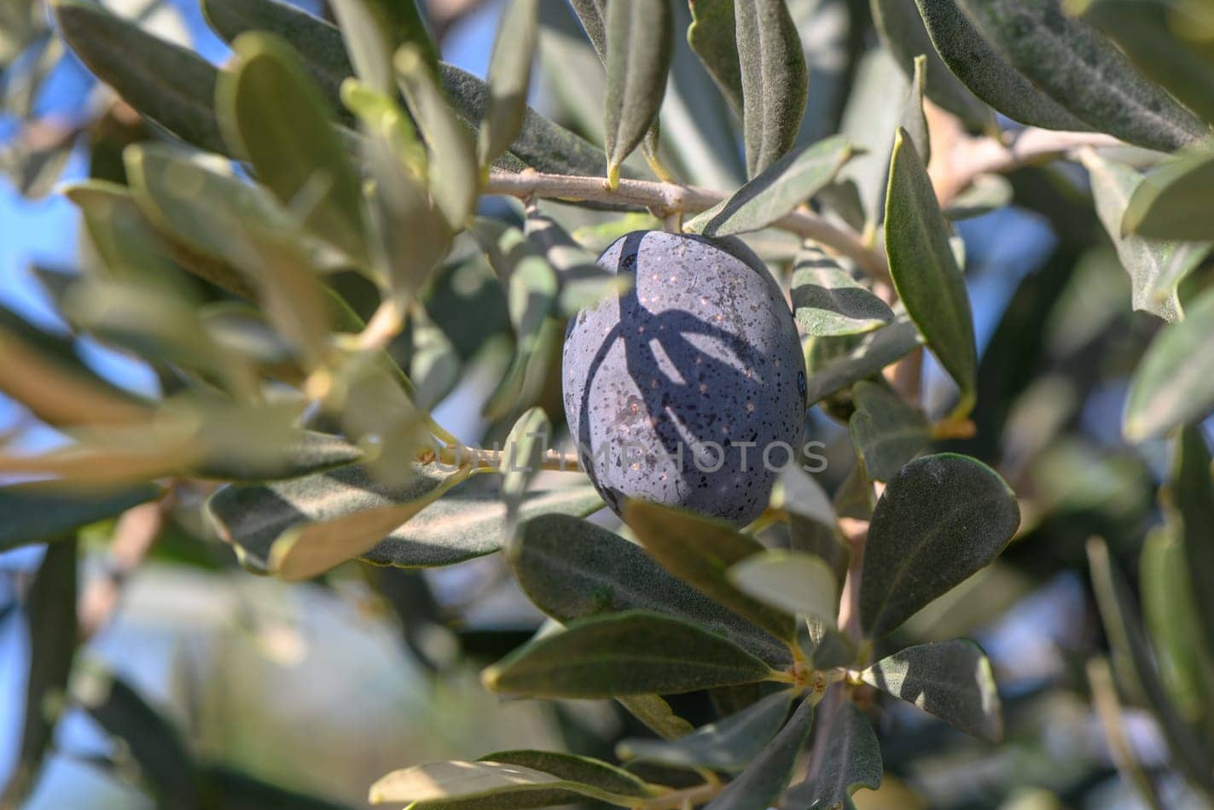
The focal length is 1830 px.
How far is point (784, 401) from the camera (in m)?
0.15
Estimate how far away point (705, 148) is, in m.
0.21
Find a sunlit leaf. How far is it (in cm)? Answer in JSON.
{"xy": [928, 267], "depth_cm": 15.1}
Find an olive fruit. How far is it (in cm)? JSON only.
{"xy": [687, 376], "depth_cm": 14.3}
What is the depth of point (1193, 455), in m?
0.18
